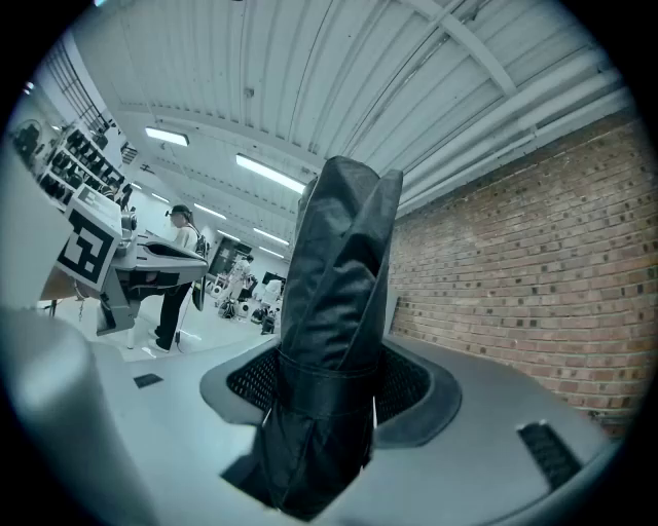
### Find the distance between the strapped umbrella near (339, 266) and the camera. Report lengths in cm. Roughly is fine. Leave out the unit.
8

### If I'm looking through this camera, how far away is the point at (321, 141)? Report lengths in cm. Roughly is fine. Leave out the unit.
157

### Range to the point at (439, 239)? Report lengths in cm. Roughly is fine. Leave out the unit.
121

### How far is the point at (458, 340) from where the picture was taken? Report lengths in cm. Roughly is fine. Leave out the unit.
76

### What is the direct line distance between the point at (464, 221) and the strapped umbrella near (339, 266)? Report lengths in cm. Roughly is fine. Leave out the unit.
147

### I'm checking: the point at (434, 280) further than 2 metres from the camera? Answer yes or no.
no

